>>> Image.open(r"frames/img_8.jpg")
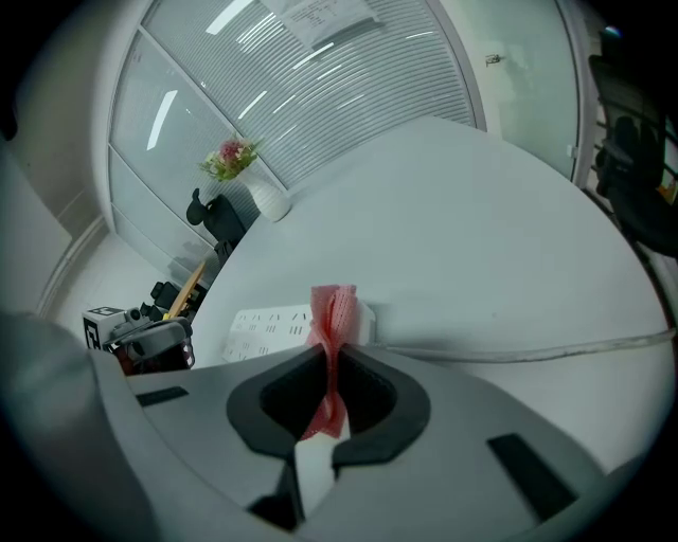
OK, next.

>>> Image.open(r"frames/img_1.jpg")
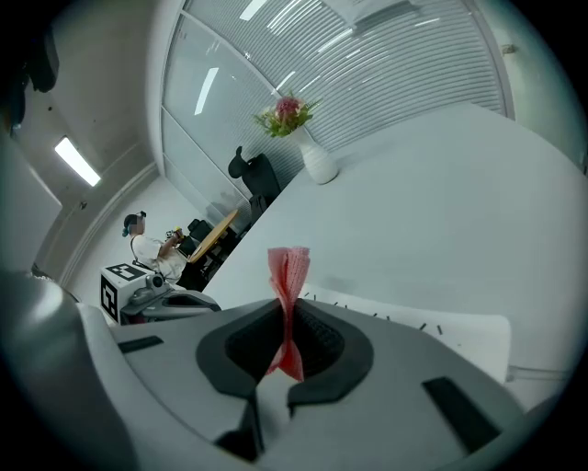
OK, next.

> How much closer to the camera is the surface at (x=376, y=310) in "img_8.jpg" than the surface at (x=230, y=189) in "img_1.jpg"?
1524 millimeters
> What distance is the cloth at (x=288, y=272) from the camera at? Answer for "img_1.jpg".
About 100 millimeters
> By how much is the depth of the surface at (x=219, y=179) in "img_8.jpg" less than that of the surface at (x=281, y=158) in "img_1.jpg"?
614 millimeters
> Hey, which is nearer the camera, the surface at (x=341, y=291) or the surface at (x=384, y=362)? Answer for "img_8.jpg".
The surface at (x=384, y=362)
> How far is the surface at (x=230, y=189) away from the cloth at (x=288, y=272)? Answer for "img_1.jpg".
About 1860 millimeters
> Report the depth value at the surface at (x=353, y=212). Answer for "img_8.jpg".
About 294 millimeters
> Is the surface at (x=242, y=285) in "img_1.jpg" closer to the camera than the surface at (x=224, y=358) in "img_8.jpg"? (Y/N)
N
